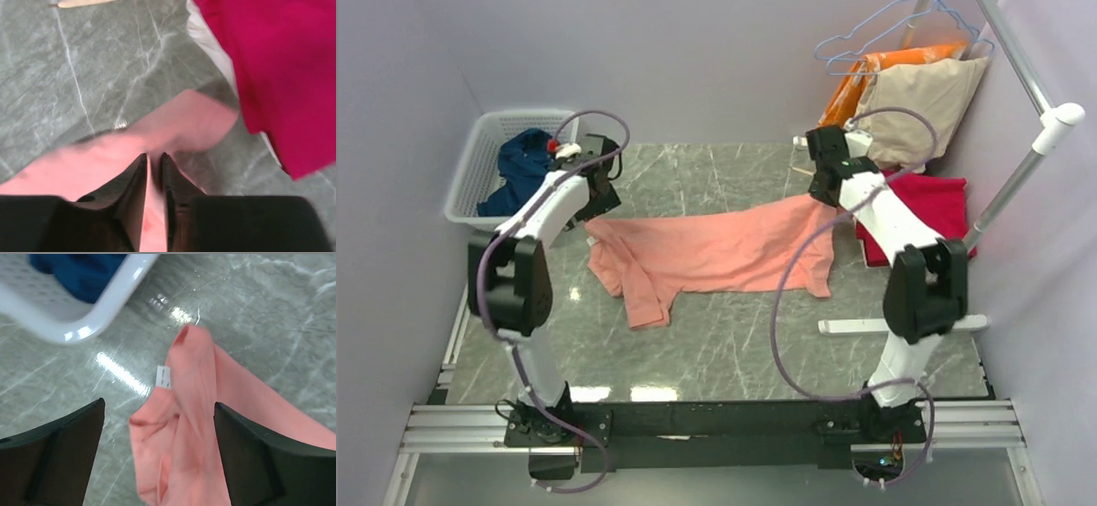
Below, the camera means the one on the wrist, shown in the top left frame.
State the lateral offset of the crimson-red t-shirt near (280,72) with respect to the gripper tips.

10.9cm right

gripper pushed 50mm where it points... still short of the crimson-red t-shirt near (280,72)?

yes

